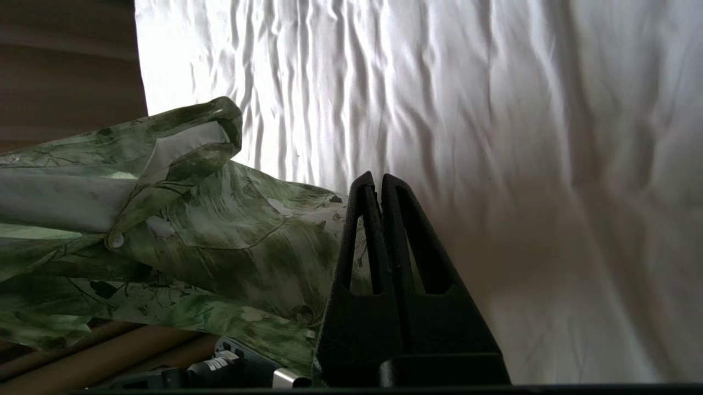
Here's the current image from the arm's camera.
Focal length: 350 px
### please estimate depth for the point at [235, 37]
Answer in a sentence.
The camera is separated from the point at [235, 37] by 23.2 in.

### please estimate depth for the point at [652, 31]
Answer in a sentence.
The camera is separated from the point at [652, 31] by 10.2 in.

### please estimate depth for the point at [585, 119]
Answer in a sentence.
The camera is separated from the point at [585, 119] by 11.5 in.

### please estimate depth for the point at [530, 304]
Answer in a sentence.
The camera is separated from the point at [530, 304] by 13.5 in.

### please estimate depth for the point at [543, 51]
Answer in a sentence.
The camera is separated from the point at [543, 51] by 11.9 in.

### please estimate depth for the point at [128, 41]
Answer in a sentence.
The camera is separated from the point at [128, 41] by 57.6 in.

